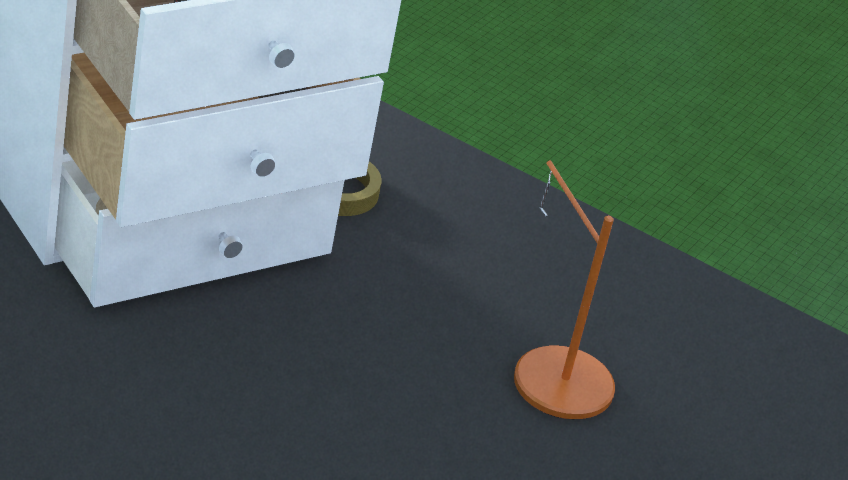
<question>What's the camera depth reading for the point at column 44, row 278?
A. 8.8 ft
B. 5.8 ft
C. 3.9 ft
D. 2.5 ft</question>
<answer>A</answer>
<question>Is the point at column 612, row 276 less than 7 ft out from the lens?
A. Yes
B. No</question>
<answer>B</answer>
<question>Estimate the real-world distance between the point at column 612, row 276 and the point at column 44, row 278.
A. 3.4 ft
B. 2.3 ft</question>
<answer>B</answer>
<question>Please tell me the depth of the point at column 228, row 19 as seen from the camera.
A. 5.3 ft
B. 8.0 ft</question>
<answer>B</answer>
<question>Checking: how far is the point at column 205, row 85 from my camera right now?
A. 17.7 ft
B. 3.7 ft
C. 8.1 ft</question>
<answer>C</answer>
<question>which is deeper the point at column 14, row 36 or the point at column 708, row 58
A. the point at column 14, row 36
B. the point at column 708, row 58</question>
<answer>B</answer>
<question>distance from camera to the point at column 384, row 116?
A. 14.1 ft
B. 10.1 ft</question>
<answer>B</answer>
